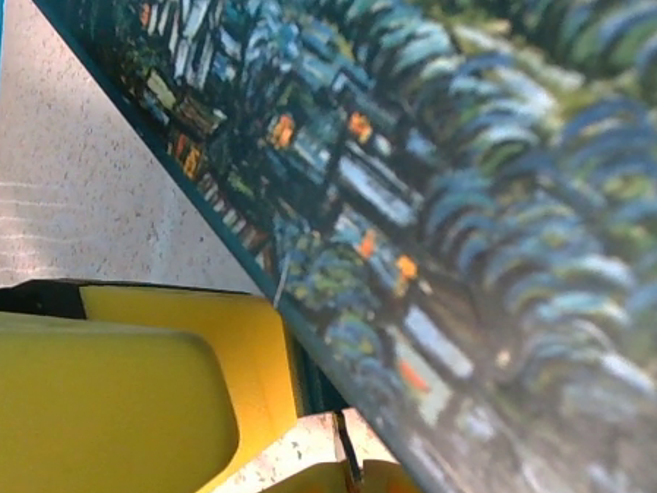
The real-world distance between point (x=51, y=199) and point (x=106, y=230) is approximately 99 millimetres.
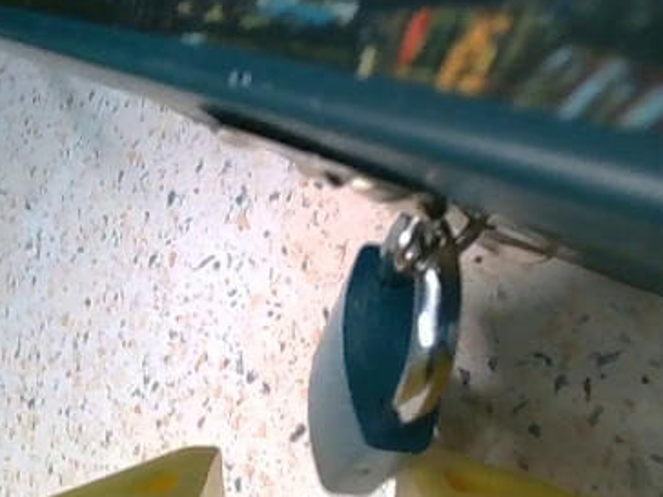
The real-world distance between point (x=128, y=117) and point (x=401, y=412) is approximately 151 millimetres.
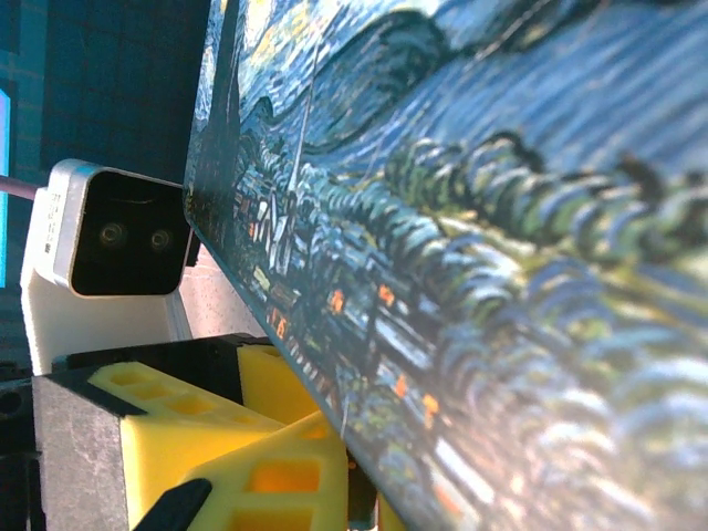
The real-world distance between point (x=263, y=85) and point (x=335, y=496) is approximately 83 millimetres.
